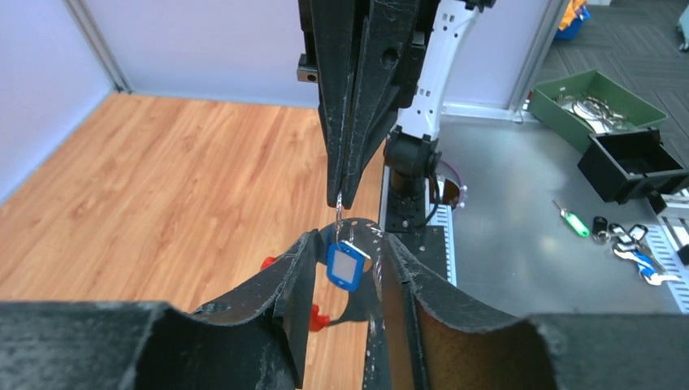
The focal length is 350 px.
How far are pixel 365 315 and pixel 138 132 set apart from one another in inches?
25.69

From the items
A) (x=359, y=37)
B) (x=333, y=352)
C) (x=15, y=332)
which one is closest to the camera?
(x=15, y=332)

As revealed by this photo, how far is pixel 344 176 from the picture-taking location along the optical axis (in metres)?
0.188

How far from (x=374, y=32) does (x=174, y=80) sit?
92.1 centimetres

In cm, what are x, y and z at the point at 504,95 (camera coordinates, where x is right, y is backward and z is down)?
(36.6, -83.2, -24.5)

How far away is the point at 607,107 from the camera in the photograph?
82.9cm

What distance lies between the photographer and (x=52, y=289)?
21.49 inches

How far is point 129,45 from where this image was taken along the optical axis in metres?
0.851

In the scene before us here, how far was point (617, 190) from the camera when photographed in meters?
0.627

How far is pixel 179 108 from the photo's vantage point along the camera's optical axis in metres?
0.846

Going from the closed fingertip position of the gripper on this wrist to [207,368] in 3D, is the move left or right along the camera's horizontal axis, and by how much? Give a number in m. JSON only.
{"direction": "left", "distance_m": 0.016}

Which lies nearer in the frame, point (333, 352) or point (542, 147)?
point (333, 352)

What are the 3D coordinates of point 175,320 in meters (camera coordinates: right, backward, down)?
(-0.018, -0.035, 0.012)

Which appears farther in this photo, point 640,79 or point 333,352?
point 640,79

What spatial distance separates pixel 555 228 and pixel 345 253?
22.14 inches

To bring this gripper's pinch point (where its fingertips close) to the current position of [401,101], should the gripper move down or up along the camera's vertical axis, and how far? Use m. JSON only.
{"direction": "up", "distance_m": 0.079}

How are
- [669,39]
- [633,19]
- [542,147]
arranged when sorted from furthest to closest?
1. [633,19]
2. [669,39]
3. [542,147]

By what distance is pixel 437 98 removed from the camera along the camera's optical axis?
0.521 metres

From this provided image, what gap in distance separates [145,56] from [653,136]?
3.786 ft

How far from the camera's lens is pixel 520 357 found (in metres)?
0.037

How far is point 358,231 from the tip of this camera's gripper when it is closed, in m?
0.059

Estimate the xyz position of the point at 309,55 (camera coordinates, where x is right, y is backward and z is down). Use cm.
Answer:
(-2.6, -22.2, -9.1)

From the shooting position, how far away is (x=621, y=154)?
0.706 m

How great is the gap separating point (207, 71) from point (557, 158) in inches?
33.35

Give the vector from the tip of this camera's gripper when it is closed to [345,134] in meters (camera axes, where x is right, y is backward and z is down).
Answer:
(-0.001, -0.033, -0.051)

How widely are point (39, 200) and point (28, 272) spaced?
167mm

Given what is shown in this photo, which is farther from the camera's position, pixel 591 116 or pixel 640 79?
pixel 640 79
